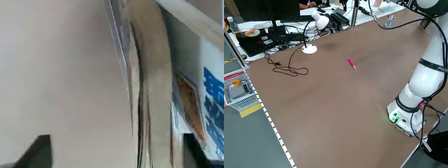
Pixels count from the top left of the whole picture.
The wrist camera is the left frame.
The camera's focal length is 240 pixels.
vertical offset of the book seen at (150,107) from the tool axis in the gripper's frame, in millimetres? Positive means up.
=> 20
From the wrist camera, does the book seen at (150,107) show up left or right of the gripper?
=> right
